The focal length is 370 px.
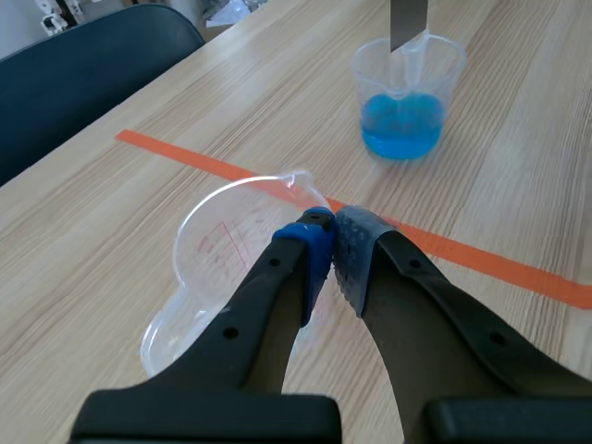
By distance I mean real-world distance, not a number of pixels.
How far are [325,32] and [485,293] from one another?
0.49 m

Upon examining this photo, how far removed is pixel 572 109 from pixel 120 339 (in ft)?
1.54

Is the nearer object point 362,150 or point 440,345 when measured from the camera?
point 440,345

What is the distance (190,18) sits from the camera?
7.605 feet

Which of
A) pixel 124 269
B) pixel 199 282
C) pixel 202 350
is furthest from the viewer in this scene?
pixel 124 269

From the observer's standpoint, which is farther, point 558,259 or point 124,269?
point 124,269

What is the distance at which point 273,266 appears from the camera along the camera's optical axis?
87 millimetres

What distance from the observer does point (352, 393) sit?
222 millimetres

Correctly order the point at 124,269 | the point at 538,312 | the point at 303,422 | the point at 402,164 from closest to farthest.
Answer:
the point at 303,422, the point at 538,312, the point at 124,269, the point at 402,164

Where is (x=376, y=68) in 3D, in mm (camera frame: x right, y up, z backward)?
(74, 153, -347)

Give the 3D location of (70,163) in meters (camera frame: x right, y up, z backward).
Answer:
(-0.276, 0.079, -0.435)

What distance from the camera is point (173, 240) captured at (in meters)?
0.33

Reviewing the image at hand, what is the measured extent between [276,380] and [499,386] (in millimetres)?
44

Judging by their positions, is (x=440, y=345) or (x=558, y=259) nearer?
(x=440, y=345)

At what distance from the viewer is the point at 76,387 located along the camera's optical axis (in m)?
0.25

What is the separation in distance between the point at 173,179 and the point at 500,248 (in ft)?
1.03

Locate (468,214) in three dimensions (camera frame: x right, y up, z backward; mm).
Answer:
(140, 12, -300)

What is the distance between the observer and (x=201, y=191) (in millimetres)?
365

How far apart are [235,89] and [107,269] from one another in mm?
300

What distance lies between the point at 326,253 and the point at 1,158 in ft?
1.77

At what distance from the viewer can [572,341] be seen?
0.22m

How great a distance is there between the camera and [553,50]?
1.461 feet

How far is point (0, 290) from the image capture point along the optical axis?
31.9 centimetres
